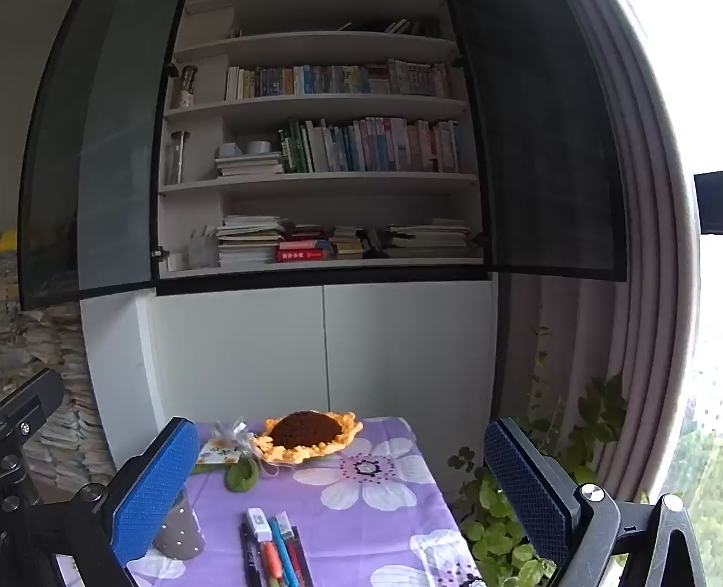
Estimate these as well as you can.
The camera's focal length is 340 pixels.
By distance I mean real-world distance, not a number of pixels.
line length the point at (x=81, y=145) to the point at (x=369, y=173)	79 cm
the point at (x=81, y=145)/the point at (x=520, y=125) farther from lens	the point at (x=520, y=125)
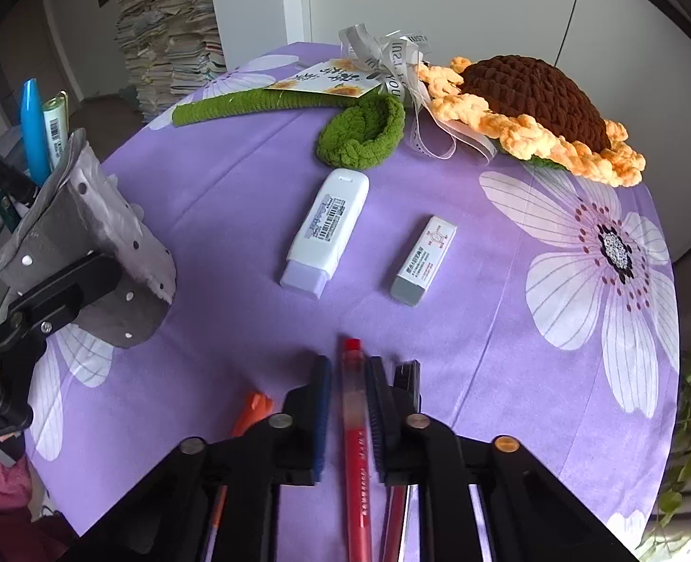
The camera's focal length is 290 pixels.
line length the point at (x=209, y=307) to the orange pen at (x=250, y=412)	6 cm
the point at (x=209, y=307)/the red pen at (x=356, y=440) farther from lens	the point at (x=209, y=307)
